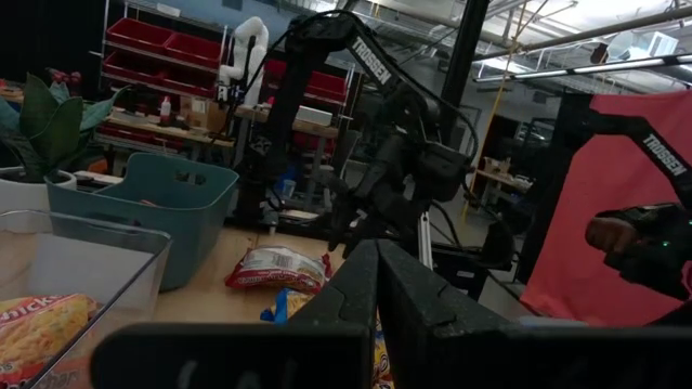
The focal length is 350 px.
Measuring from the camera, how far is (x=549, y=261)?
2605 millimetres

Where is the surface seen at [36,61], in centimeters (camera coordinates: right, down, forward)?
(-263.8, -113.4, 299.4)

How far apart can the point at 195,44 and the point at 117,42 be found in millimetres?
625

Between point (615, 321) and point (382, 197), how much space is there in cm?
239.2

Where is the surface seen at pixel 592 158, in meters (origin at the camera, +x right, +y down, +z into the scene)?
(1.702, -0.246, 2.380)

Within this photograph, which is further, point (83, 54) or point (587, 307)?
point (83, 54)

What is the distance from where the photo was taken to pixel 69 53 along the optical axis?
3.050m

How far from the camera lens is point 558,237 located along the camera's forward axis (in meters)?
2.561

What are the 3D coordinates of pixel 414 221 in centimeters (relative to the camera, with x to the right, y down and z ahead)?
(9.7, 3.8, 49.6)

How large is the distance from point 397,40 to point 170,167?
4.597m

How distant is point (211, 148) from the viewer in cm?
222.0

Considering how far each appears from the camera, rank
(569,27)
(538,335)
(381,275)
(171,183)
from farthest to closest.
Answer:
1. (569,27)
2. (171,183)
3. (381,275)
4. (538,335)

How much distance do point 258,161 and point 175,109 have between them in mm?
2076

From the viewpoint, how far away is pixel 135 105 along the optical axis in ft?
8.090

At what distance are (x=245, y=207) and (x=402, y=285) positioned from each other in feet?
2.244

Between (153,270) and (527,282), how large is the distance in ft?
9.858

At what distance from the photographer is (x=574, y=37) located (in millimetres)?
3745

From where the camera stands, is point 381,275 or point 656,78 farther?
point 656,78

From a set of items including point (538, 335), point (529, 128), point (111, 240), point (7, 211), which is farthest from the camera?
point (529, 128)

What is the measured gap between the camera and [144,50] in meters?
2.987

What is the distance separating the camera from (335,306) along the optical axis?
0.212ft

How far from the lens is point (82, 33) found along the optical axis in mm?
3054

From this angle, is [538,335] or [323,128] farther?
[323,128]
